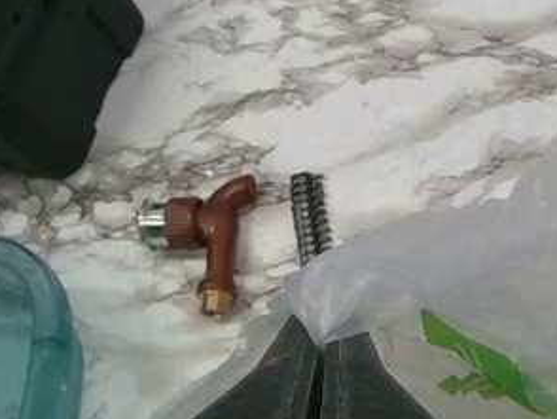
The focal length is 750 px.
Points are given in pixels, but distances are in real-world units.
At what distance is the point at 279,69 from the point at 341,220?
156 mm

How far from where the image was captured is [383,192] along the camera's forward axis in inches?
20.57

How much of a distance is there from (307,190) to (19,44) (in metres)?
0.227

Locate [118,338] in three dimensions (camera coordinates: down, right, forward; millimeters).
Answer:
(92, -113, 544)

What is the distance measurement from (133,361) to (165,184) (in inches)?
5.56

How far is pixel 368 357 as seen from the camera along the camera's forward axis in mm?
114

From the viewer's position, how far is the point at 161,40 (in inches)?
26.51

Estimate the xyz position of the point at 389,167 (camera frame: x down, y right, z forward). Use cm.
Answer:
(-3.0, 8.0, 53.1)

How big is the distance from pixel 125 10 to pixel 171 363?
0.311 meters

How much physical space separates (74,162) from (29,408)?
9.47 inches

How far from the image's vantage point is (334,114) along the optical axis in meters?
0.570

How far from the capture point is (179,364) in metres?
0.516

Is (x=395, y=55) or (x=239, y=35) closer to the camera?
(x=395, y=55)

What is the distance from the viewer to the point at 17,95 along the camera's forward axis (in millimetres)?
549

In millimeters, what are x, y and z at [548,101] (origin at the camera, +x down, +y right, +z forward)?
(-76, 190, 509)

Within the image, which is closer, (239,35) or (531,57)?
(531,57)

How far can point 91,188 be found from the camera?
0.620m

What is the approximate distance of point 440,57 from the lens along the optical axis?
0.559m

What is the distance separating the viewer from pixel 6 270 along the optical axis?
510mm

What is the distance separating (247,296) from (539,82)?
0.843ft
